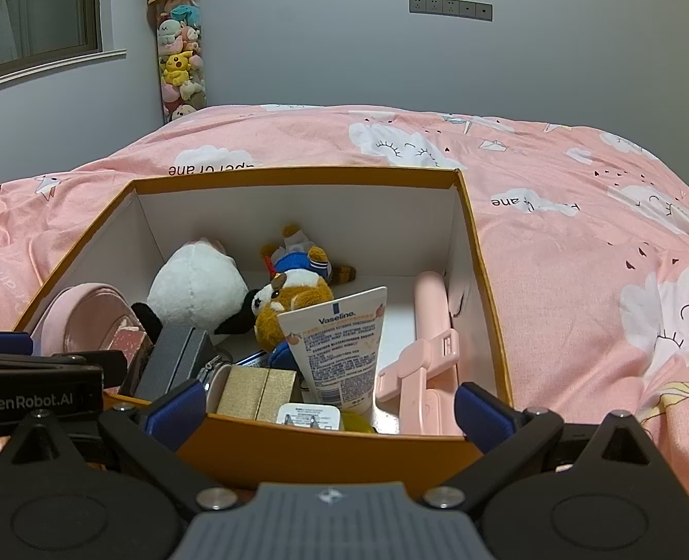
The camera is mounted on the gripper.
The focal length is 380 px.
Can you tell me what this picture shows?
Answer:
A robot gripper is in front of an open box of soft toys, a tube and other small items, with a pink cloud-patterned bedspread behind it.
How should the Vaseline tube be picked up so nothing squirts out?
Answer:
Gently, without squeezing it hard
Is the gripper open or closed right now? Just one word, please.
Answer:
Open
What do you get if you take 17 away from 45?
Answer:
28
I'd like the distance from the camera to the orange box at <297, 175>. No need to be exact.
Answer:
12 in
